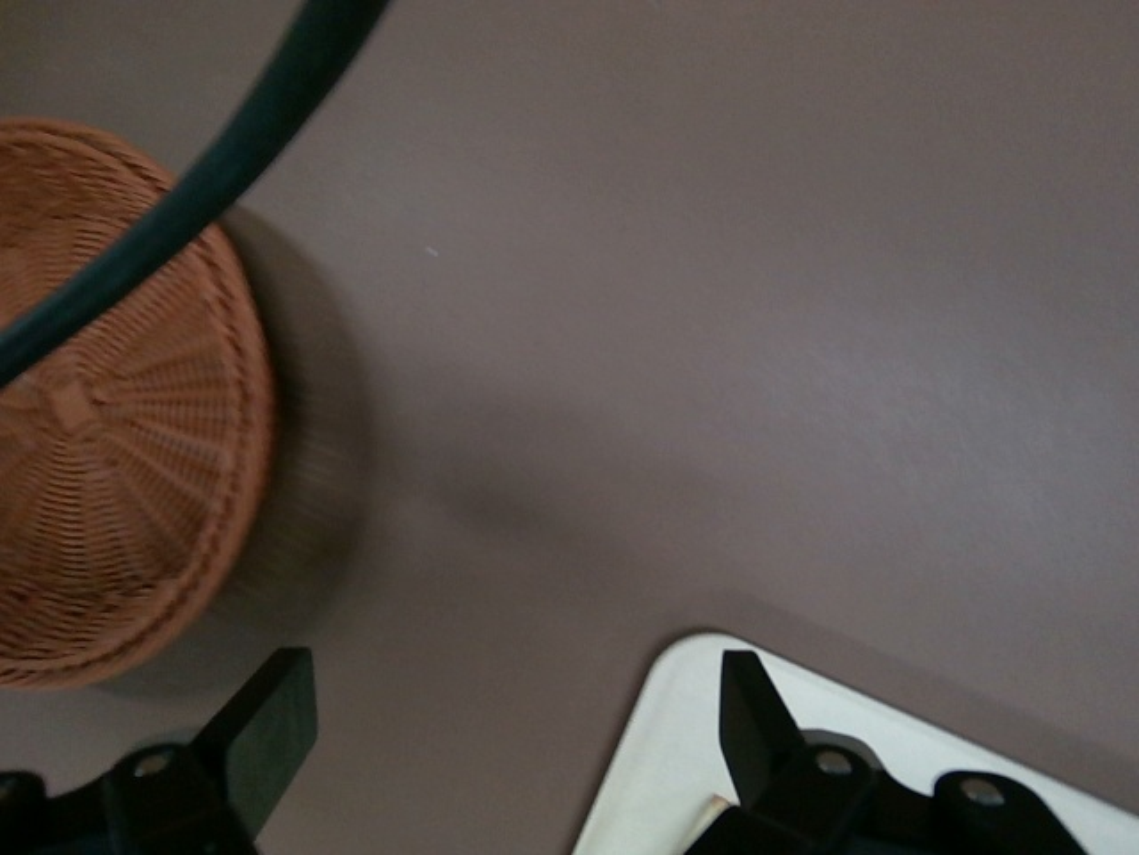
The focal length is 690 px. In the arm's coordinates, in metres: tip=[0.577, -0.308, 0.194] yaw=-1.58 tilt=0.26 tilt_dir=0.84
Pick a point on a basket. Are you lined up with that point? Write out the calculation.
Basket: pixel (107, 464)
Going straight down, the gripper lands at: (621, 540)
Error right in the picture ≈ -0.288 m
Error up in the picture ≈ 0.040 m
Picture right, in the arm's axes = (cos(yaw), sin(yaw)) = (cos(-1.58), sin(-1.58)) = (-0.009, -1.000)
Picture up, in the arm's axes = (-sin(yaw), cos(yaw)) = (1.000, -0.009)
Move = error right × picture right + error up × picture up = -0.288 × (-0.009, -1.000) + 0.040 × (1.000, -0.009) = (0.043, 0.288) m
New position = tip + move = (0.577, -0.308) + (0.043, 0.288) = (0.620, -0.020) m
Length of the move = √(0.043² + 0.288²) = 0.291 m
Lined up (within 0.02 m)? 0.291 ≥ 0.02, so no
